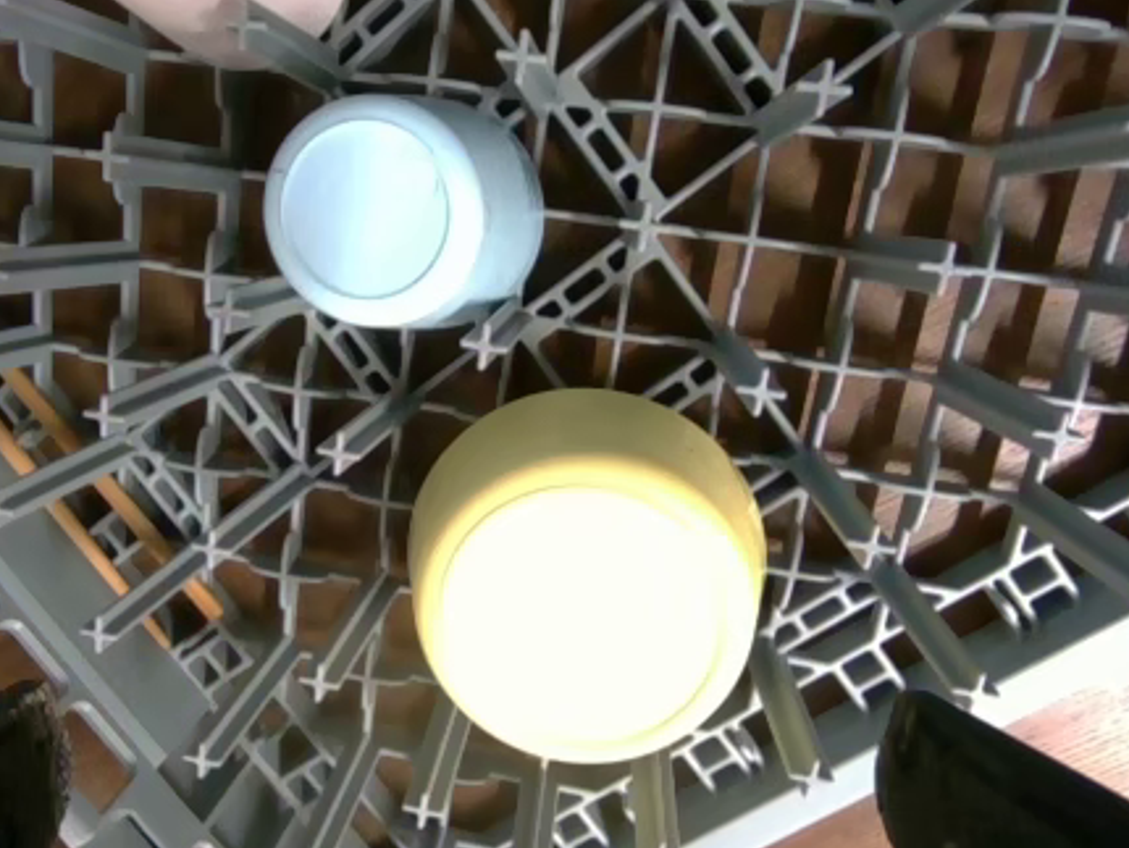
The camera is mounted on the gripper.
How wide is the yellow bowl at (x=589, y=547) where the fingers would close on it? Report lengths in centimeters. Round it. Something like 10 cm.
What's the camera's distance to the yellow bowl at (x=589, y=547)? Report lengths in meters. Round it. Close to 0.24 m.
